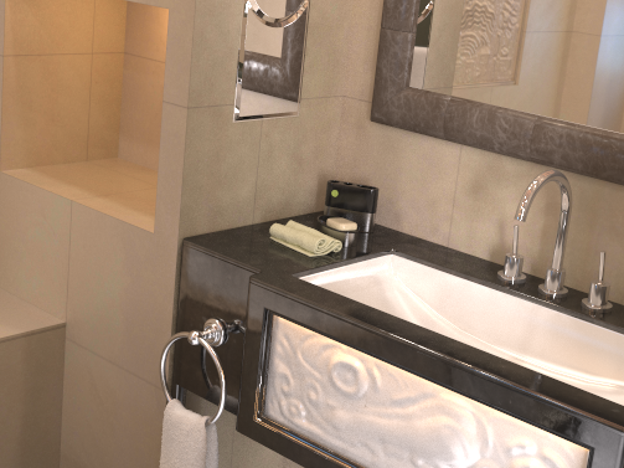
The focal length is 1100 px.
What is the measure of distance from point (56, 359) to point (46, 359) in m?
0.03

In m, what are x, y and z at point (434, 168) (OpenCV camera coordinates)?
(0.28, -0.15, 2.49)

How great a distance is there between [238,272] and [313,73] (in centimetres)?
56

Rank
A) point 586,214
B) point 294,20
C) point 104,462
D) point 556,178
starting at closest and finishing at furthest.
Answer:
point 556,178, point 586,214, point 294,20, point 104,462

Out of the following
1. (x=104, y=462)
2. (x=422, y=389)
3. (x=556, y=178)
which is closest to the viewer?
(x=422, y=389)

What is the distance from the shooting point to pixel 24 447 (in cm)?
269

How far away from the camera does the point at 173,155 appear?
233 cm

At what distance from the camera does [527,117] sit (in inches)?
89.5

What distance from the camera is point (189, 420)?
230cm

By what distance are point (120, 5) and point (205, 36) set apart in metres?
0.76

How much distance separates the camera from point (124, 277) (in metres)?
2.50

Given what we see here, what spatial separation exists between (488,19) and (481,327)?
648 mm

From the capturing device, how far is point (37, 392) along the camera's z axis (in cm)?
267

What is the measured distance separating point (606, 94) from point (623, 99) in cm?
4

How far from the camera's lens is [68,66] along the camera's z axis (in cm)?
286

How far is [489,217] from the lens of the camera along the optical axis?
7.90 feet

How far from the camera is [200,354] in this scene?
7.75 ft

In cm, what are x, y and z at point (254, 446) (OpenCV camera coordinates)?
(-14, 52, 274)

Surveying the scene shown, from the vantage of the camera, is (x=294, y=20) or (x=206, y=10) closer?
(x=206, y=10)

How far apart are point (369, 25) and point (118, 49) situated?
770 mm

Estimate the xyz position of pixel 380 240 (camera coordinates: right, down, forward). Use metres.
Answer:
(0.15, 0.01, 2.49)

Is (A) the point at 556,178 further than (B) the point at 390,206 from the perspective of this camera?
No

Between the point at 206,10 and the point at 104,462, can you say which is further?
the point at 104,462
